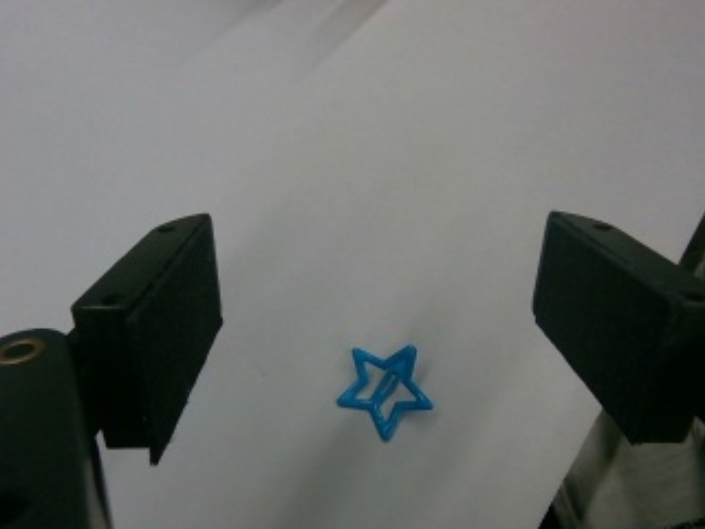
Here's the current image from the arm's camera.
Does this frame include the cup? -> Nope.
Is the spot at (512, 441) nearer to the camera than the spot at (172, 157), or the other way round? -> The spot at (512, 441).
